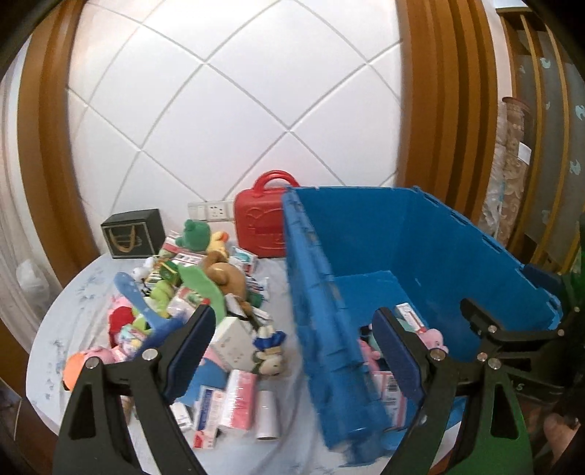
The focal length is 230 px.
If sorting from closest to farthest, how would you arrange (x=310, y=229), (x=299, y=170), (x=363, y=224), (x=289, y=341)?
1. (x=310, y=229)
2. (x=289, y=341)
3. (x=363, y=224)
4. (x=299, y=170)

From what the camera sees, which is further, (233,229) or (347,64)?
(233,229)

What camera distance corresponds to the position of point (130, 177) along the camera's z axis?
2.399 ft

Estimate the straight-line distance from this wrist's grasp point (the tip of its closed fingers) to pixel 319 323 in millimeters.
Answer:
98

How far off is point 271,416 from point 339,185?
2.615ft

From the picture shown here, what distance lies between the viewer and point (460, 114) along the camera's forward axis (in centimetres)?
56.8

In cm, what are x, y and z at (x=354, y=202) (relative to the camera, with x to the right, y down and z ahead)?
(17.5, -12.1, 60.3)

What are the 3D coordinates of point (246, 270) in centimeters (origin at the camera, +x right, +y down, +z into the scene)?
(-14.4, 7.5, 69.7)

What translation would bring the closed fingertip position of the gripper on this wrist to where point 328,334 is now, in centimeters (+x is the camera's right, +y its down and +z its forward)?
(3.5, 4.8, 6.8)

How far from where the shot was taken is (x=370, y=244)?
0.678m

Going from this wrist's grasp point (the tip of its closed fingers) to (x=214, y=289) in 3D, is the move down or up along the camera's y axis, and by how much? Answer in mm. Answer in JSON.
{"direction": "down", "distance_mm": 52}

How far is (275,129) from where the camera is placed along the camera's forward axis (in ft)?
2.364

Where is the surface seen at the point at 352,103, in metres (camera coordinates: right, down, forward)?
(0.221, -0.525, 0.681)

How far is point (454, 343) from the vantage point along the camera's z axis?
396 millimetres

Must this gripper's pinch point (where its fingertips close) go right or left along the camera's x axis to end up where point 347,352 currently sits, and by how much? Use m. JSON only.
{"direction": "right", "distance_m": 0.048}

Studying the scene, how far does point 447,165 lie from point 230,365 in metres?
0.940

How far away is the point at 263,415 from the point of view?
311mm

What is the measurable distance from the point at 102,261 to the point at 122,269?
0.205 m

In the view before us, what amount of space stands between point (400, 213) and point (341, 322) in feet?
1.802

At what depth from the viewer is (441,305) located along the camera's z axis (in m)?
0.465

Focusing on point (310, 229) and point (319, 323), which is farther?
point (310, 229)

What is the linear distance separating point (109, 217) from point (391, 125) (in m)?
1.311

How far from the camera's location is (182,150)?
0.717 metres

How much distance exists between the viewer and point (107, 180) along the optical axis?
71.4cm

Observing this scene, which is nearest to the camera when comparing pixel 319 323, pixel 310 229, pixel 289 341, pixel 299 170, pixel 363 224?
pixel 319 323

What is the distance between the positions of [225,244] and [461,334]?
0.783 metres

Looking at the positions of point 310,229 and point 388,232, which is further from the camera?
point 388,232
